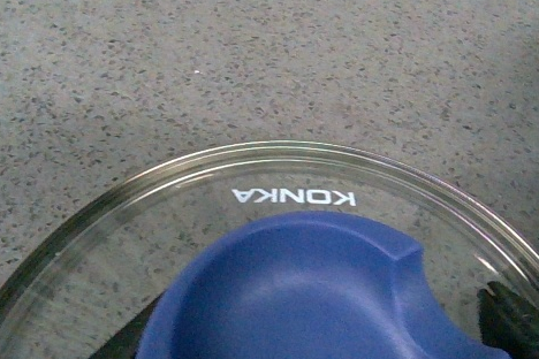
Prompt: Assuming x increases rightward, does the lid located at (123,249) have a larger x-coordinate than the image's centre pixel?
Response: No

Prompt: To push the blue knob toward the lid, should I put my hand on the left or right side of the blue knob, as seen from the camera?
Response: Right

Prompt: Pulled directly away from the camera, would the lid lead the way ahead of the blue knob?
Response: Yes

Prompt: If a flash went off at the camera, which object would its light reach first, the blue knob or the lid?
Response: The blue knob

